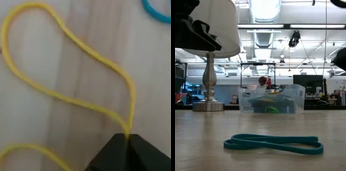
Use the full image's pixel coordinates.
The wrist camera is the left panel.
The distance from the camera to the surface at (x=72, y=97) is 106 millimeters.
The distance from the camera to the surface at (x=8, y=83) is 109 millimeters.
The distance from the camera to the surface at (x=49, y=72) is 109 millimeters.
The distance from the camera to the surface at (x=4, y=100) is 108 millimeters.
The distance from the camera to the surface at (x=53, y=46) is 111 millimeters.
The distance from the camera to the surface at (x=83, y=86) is 107 millimeters.
